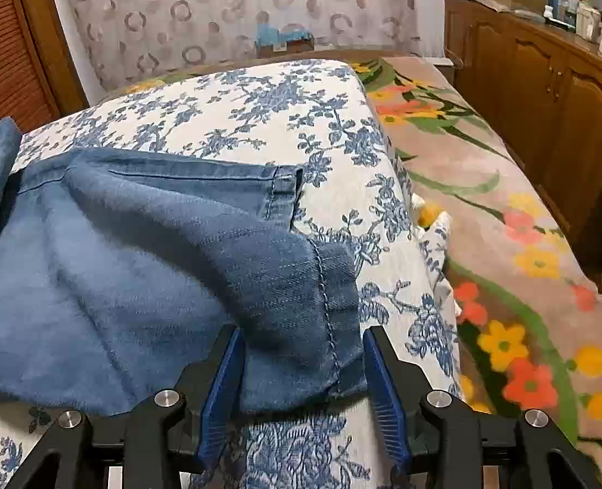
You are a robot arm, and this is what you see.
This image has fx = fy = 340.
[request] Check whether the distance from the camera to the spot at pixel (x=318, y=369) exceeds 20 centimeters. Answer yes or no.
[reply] no
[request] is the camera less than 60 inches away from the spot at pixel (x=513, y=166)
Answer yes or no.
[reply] yes
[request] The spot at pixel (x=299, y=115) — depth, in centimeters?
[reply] 30.9 centimeters
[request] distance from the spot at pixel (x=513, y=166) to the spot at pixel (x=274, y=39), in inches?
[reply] 62.7 inches
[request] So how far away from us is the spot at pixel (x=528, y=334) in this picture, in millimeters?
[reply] 361 millimeters
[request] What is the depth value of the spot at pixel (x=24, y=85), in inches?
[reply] 36.8 inches
